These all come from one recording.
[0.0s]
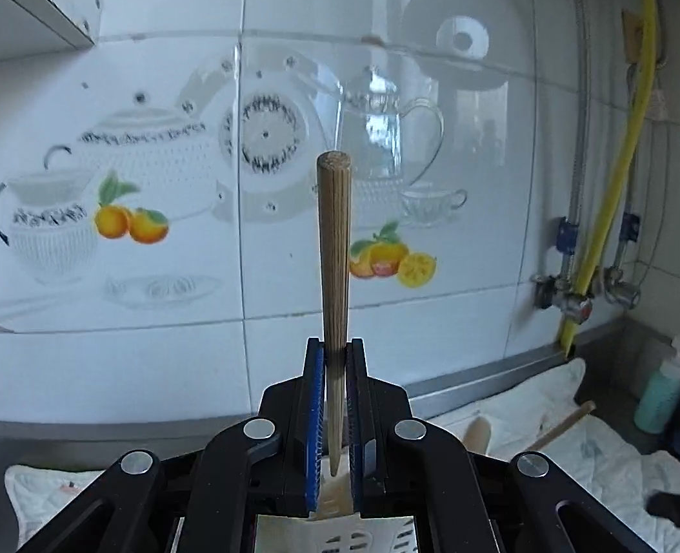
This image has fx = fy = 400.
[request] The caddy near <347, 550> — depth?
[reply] 260 mm
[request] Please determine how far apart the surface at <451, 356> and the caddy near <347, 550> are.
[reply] 269 mm
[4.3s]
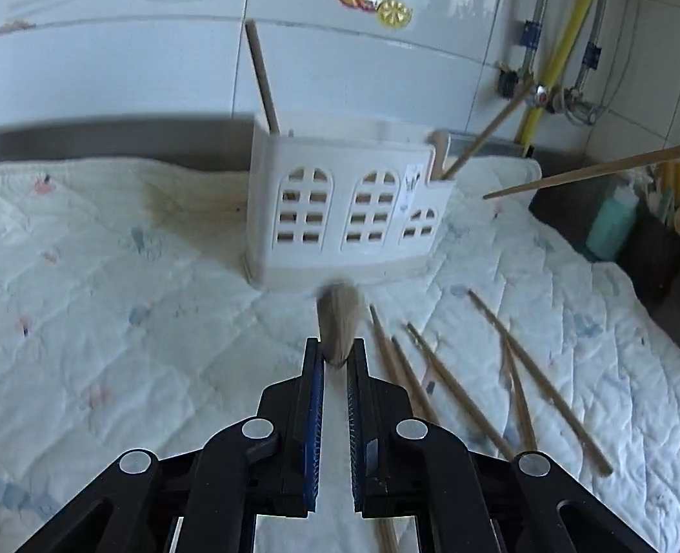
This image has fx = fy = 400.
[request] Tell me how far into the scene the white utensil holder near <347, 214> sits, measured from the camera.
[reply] 335 mm
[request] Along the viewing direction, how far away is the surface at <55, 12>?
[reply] 259 mm
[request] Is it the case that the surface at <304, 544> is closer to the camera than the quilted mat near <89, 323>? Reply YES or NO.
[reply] YES
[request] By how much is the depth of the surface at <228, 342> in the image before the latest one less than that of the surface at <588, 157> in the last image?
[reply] 292 mm
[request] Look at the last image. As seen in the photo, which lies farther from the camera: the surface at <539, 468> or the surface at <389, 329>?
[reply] The surface at <389, 329>
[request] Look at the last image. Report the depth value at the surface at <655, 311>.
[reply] 463 mm
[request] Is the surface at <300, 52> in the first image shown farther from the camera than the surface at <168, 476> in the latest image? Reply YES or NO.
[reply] YES
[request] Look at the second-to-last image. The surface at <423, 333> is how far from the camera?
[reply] 436 mm
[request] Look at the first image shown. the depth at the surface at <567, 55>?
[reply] 390 mm
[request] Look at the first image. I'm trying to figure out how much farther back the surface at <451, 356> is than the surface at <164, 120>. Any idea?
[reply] 185 mm
